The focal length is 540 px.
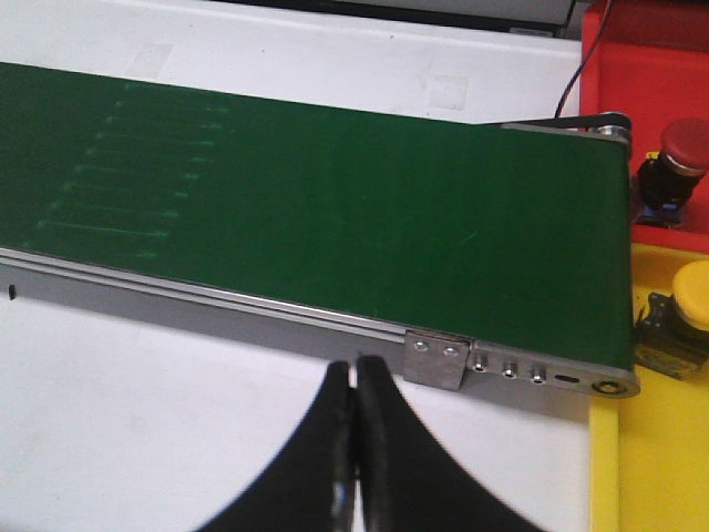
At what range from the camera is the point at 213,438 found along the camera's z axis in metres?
0.33

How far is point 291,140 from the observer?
35.1 cm

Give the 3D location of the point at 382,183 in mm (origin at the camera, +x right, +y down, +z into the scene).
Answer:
(19, -42, 329)

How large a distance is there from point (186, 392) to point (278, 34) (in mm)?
351

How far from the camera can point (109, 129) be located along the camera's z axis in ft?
1.21

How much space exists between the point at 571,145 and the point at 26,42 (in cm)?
51.8

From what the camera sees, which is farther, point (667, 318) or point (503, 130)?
point (503, 130)

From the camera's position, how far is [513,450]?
314 millimetres

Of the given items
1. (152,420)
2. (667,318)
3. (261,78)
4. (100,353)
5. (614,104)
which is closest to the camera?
(667,318)

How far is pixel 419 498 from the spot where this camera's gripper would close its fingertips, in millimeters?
51

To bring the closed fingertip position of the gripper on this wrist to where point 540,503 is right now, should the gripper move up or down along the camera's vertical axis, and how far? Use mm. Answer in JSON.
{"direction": "down", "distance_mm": 104}

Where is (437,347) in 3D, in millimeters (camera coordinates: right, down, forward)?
(44, 49, 281)

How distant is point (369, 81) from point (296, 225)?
8.79 inches

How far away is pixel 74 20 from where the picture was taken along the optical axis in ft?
1.83

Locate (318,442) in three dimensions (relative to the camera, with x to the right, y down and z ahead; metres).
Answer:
(-0.005, 0.028, 0.080)

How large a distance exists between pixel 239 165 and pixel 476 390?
0.662 ft

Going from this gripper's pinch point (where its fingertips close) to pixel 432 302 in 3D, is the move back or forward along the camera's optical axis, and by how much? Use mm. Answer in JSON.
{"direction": "forward", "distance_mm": 169}

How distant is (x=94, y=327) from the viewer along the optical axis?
1.221ft

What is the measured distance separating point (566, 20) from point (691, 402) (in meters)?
0.34

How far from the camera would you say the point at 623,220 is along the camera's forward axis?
0.31 m

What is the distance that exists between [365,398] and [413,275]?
203 mm

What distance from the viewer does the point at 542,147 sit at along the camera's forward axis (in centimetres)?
33.6

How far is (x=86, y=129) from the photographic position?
1.218 ft

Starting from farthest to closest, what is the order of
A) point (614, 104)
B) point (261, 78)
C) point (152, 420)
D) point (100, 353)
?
point (261, 78), point (614, 104), point (100, 353), point (152, 420)

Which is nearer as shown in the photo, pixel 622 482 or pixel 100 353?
pixel 622 482

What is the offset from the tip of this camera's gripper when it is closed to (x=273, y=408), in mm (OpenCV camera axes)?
(-51, 63, 218)

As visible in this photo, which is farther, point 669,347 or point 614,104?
point 614,104
